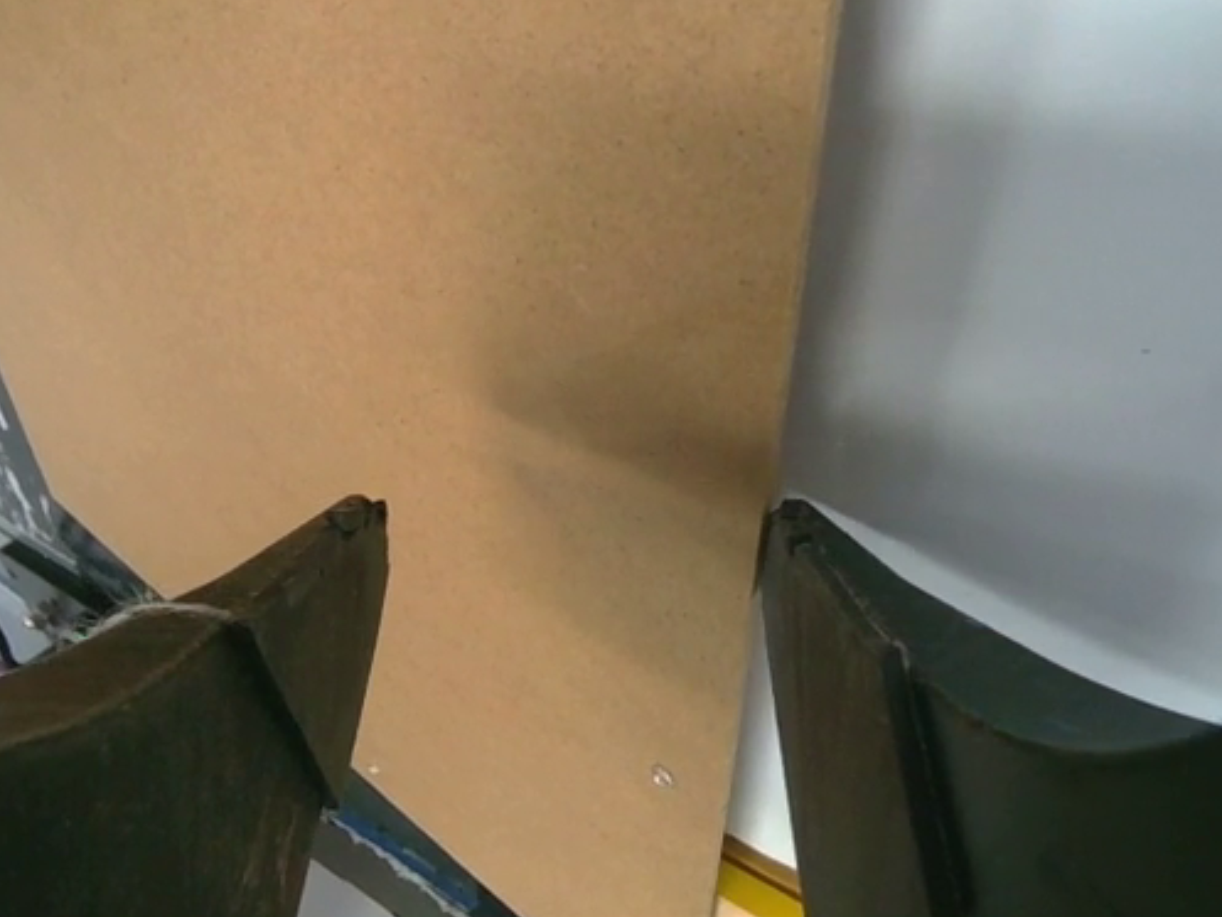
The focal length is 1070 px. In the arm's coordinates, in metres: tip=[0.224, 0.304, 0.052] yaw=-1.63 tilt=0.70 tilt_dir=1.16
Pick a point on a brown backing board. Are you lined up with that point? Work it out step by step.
Brown backing board: pixel (355, 65)
Spot straight below the gripper: (660, 439)
Gap right in the image ~ -0.060 m
Gap up in the image ~ 0.046 m
Image right, in the arm's axes = (cos(yaw), sin(yaw)) = (cos(-1.63), sin(-1.63)) = (-0.059, -0.998)
Image up, in the arm's axes = (-sin(yaw), cos(yaw)) = (0.998, -0.059)
Move = gap right * image right + gap up * image up = -0.060 * (-0.059, -0.998) + 0.046 * (0.998, -0.059) = (0.049, 0.057) m
Goal = tip + move = (0.224, 0.304) + (0.049, 0.057) = (0.273, 0.361) m
Length of the move = sqrt(0.049**2 + 0.057**2) = 0.075 m
Lined up (within 0.02 m)? 0.075 >= 0.02, so no
